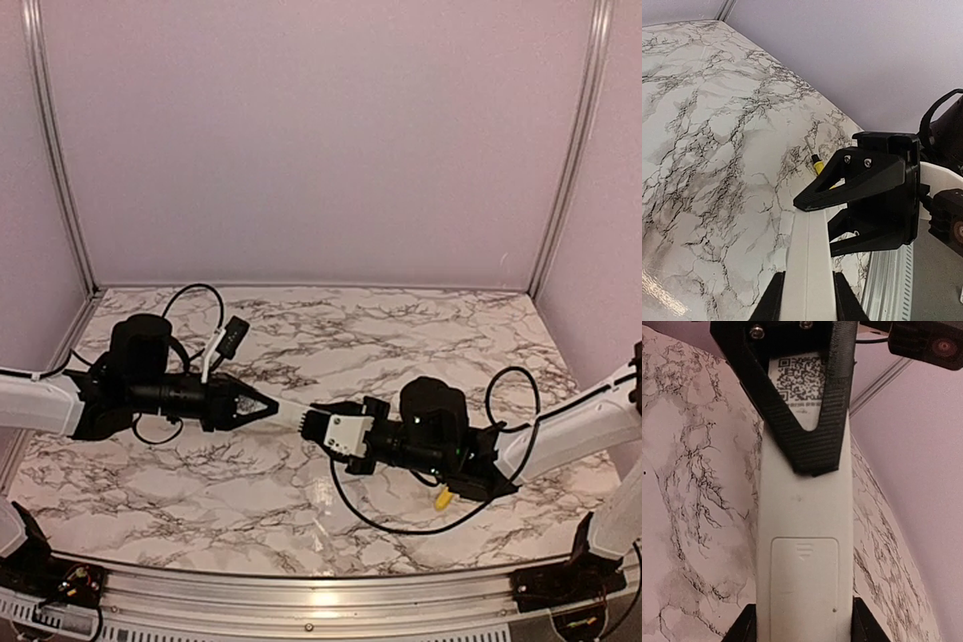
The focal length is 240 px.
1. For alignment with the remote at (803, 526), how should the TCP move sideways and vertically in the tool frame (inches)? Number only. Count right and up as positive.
0.0, 1.5
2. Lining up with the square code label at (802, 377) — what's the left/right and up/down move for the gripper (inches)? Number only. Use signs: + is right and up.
0.0, 3.4
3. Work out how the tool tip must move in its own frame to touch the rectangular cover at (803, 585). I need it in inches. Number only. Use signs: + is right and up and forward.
0.0, 0.9, -0.1
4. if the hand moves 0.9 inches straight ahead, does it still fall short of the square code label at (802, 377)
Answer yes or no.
Yes
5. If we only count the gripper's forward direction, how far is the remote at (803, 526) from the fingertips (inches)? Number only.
0.4
